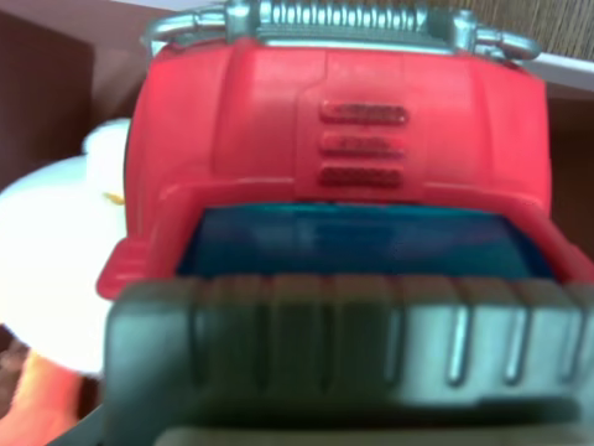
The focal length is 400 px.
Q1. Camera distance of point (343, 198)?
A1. Roughly 2.4 inches.

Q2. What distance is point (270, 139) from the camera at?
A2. Roughly 2.4 inches.

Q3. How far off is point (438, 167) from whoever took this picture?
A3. Roughly 2.4 inches.

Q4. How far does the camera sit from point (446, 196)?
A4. Roughly 2.4 inches.

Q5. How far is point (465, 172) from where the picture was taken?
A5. Roughly 2.4 inches.

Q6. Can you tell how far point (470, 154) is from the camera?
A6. Roughly 2.4 inches.

